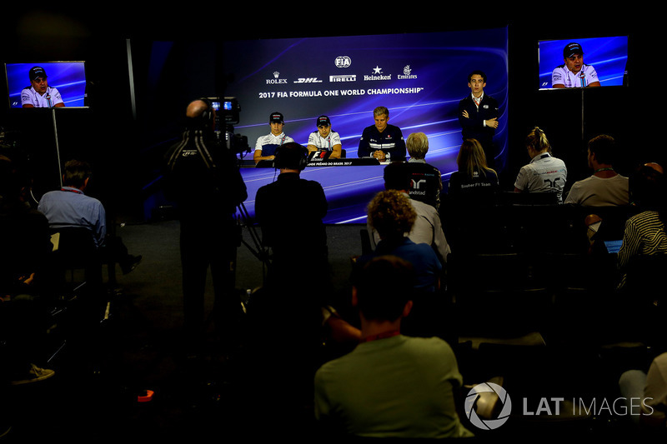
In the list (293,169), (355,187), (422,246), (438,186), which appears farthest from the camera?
(355,187)

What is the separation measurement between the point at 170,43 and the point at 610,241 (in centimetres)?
721

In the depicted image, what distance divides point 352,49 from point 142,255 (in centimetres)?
439

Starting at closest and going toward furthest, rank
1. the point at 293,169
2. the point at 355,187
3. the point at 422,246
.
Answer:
the point at 422,246
the point at 293,169
the point at 355,187

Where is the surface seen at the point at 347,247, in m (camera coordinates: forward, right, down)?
(6.69, 0.17, 0.31)

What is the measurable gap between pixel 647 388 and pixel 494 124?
6.67 meters

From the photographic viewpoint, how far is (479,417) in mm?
1966

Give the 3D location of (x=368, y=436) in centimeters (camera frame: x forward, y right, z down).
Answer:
(148, 9, 57)

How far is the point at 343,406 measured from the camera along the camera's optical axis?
4.90 ft

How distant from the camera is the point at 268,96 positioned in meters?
8.76

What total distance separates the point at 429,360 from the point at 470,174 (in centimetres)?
338

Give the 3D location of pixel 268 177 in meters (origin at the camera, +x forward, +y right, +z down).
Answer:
(8.02, -0.93, -0.65)

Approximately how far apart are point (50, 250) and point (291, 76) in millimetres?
5993

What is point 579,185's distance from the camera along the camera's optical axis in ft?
14.2

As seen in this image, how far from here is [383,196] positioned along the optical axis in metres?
2.74

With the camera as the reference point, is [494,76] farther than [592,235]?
Yes

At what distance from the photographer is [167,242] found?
7.32 meters

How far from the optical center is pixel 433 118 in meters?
8.57

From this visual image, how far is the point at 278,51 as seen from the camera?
8.62m

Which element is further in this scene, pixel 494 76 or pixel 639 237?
pixel 494 76

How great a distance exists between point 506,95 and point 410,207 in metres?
6.30

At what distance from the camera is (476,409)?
1.97 metres

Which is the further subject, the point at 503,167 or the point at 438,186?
the point at 503,167
